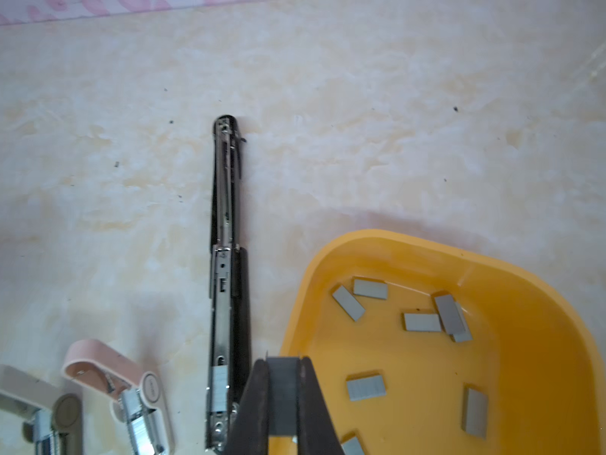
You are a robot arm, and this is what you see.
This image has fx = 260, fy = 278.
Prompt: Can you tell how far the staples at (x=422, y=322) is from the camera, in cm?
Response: Approx. 21.1 cm.

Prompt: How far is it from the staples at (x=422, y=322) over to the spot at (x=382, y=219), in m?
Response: Approx. 0.090 m.

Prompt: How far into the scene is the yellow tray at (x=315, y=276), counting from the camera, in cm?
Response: Approx. 17.6 cm.

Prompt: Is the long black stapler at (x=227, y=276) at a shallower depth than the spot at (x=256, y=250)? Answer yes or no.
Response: Yes.

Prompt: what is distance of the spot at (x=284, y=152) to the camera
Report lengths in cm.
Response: Approx. 28.4 cm.

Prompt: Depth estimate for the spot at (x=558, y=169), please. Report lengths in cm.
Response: Approx. 26.3 cm.

